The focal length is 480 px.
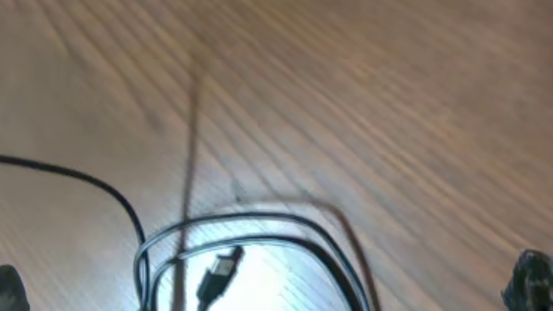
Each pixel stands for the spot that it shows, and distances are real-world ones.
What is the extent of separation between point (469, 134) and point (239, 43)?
0.15 metres

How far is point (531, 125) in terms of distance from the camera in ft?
0.85

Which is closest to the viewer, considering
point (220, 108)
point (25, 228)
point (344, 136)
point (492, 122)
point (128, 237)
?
point (492, 122)

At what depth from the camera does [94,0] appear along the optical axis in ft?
1.15

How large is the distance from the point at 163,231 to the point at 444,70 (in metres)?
0.21

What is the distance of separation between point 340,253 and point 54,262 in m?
0.22

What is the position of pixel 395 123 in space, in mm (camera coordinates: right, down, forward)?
(68, -19, 281)

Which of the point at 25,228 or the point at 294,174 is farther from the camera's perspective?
the point at 25,228

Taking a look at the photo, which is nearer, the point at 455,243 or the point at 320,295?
the point at 455,243

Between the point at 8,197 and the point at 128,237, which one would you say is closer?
the point at 128,237

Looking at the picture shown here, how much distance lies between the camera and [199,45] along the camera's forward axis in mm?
322

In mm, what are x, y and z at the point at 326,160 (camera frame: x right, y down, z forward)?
(30, 3, 295)

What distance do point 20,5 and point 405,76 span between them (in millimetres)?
309

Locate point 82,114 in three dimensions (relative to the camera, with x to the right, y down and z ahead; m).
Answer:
(-0.147, -0.031, 0.356)

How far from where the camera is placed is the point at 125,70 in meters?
0.34

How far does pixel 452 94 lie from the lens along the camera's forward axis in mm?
271

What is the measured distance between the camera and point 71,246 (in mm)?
361

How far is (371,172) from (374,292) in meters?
0.07

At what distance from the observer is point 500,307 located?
265 millimetres

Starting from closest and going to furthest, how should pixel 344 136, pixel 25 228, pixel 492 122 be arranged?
pixel 492 122, pixel 344 136, pixel 25 228

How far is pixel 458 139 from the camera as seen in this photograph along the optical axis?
10.65 inches

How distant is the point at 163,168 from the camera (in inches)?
13.12

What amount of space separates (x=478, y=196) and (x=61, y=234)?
0.29 meters
